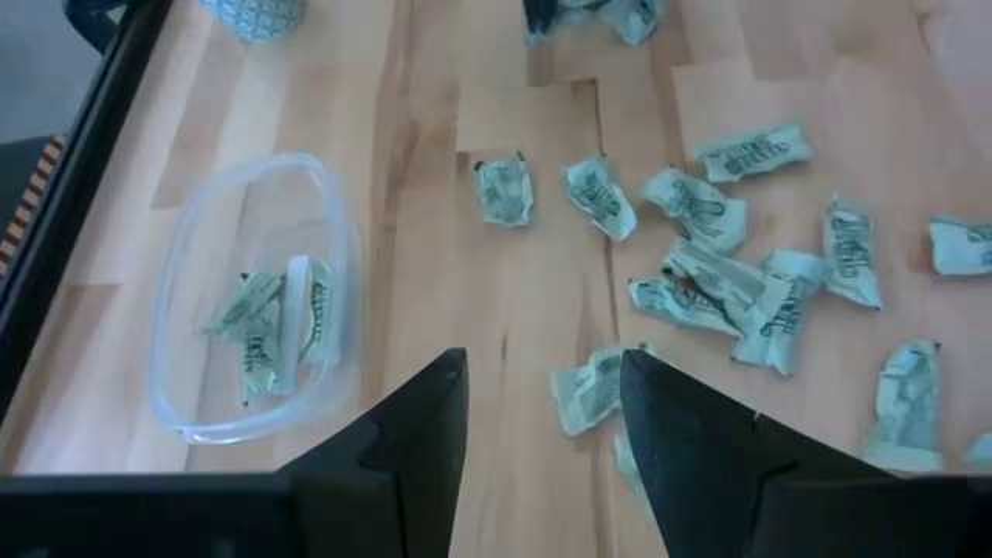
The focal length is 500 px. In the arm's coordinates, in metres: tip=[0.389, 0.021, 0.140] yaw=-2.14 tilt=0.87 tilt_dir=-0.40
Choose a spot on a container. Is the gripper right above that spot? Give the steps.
Container: pixel (264, 219)
Going straight down, the gripper lands at: (583, 467)
Gap right in the image ≈ -0.187 m
Gap up in the image ≈ 0.153 m
Image right, in the arm's axes = (cos(yaw), sin(yaw)) = (cos(-2.14), sin(-2.14)) = (-0.539, -0.842)
Image up, in the arm's axes = (-sin(yaw), cos(yaw)) = (0.842, -0.539)
Move = gap right × image right + gap up × image up = -0.187 × (-0.539, -0.842) + 0.153 × (0.842, -0.539) = (0.230, 0.075) m
New position = tip + move = (0.389, 0.021) + (0.230, 0.075) = (0.619, 0.096) m
Length of the move = √(0.230² + 0.075²) = 0.242 m
Lined up (within 0.02 m)? 0.242 ≥ 0.02, so no
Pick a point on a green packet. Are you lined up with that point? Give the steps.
Green packet: pixel (749, 155)
Going straight down, the gripper lands at: (583, 467)
Gap right in the image ≈ 0.097 m
Gap up in the image ≈ 0.145 m
Image right, in the arm's axes = (cos(yaw), sin(yaw)) = (cos(-2.14), sin(-2.14)) = (-0.539, -0.842)
Image up, in the arm's axes = (-sin(yaw), cos(yaw)) = (0.842, -0.539)
Move = gap right × image right + gap up × image up = 0.097 × (-0.539, -0.842) + 0.145 × (0.842, -0.539) = (0.070, -0.160) m
New position = tip + move = (0.389, 0.021) + (0.070, -0.160) = (0.459, -0.139) m
Length of the move = √(0.070² + (-0.160)²) = 0.175 m
Lined up (within 0.02 m)? 0.175 ≥ 0.02, so no
